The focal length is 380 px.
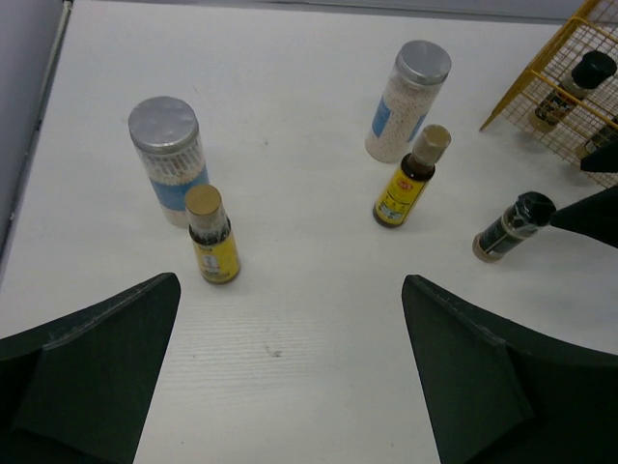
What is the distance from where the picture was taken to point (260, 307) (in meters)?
0.41

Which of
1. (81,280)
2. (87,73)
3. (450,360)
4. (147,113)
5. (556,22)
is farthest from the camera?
(556,22)

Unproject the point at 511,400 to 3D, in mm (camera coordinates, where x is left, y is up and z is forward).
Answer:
(-40, -31, 72)

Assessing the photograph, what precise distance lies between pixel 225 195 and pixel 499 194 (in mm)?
366

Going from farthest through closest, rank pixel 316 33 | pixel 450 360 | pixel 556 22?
pixel 556 22 → pixel 316 33 → pixel 450 360

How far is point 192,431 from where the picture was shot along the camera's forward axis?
1.155 feet

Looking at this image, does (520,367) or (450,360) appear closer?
(520,367)

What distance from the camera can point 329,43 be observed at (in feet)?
1.99

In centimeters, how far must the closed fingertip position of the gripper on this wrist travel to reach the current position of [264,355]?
26.3

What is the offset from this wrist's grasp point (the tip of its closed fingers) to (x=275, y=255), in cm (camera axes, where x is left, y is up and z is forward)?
(2.9, -0.3, 28.9)

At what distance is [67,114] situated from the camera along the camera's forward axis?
19.41 inches

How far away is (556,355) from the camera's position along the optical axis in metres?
0.07

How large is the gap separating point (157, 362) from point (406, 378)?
0.33 metres

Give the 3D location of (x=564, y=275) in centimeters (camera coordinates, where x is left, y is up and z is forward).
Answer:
(-32.4, -4.7, 46.7)

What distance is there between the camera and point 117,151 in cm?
47.7

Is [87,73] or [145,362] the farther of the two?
[87,73]

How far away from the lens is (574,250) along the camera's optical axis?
1.588 ft

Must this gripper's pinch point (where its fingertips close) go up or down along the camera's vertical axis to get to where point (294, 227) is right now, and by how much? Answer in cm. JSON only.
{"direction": "up", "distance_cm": 3.0}

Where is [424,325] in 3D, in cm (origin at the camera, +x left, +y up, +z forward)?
(-3.9, -2.8, 12.3)

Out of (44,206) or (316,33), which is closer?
(44,206)

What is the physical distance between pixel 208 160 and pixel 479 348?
17.71 inches

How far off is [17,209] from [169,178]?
0.23 m

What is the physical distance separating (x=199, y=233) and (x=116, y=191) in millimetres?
203

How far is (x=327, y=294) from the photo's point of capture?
0.42 m

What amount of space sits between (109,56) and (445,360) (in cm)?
62.5

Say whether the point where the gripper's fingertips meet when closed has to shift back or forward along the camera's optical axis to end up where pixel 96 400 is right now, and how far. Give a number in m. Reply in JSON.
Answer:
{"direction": "back", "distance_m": 0.059}

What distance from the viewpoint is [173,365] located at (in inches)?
14.77
